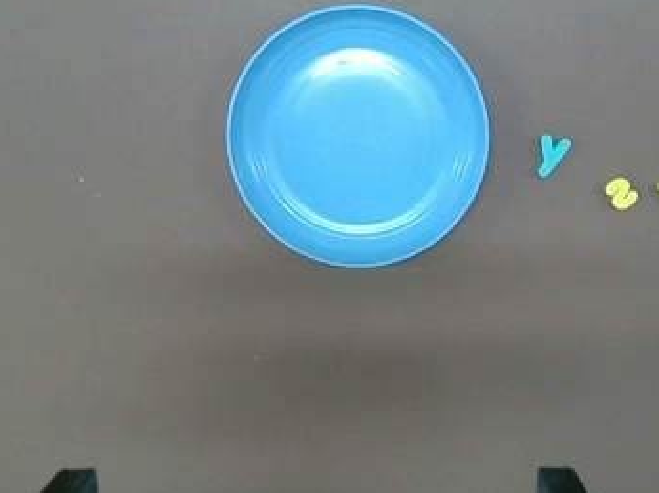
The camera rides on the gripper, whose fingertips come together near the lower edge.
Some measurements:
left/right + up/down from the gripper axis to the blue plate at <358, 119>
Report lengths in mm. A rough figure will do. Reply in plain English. Move 3 mm right and 92 mm up.
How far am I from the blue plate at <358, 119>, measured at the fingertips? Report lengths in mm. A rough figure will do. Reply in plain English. 427 mm in a straight line.
